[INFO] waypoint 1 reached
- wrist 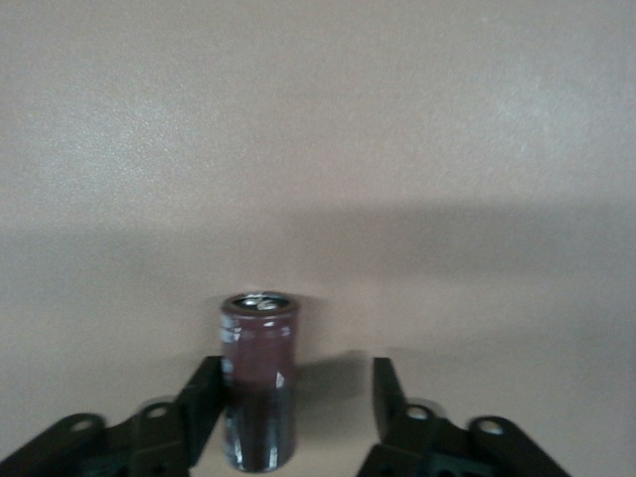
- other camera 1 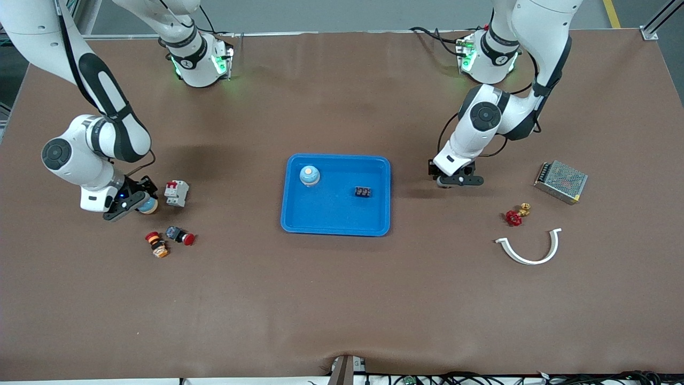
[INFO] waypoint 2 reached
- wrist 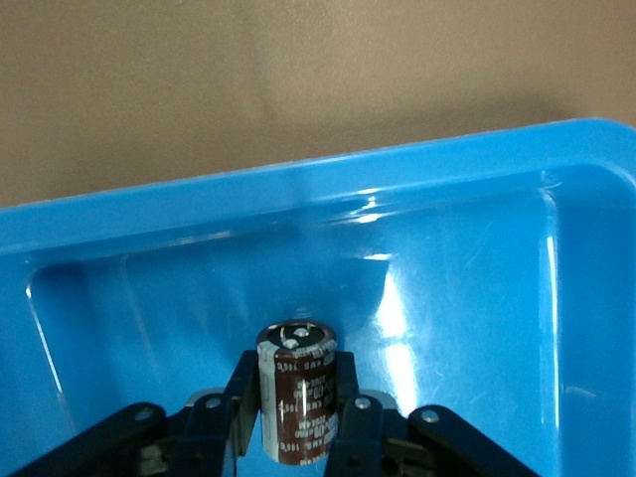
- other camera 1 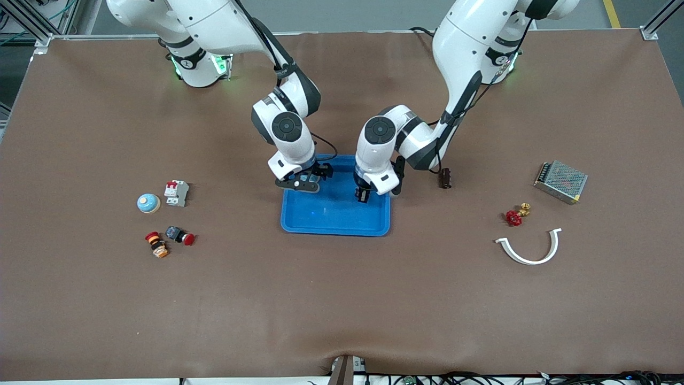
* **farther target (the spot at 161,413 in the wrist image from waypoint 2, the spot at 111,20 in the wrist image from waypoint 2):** the spot at 111,20 in the wrist image from waypoint 2
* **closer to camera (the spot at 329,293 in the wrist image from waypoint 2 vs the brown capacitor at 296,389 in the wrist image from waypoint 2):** the brown capacitor at 296,389 in the wrist image from waypoint 2
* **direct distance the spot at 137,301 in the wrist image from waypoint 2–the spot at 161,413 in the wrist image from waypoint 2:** 6 cm
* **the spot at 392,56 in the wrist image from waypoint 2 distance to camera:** 14 cm
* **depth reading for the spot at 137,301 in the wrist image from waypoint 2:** 15 cm
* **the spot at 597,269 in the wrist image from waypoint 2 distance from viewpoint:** 15 cm
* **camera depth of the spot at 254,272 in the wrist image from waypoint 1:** 16 cm
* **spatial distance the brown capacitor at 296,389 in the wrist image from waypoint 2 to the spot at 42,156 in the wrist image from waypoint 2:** 13 cm
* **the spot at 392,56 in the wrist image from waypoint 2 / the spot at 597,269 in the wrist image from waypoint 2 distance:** 11 cm
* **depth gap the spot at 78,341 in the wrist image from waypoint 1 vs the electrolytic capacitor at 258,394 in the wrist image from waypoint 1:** 3 cm
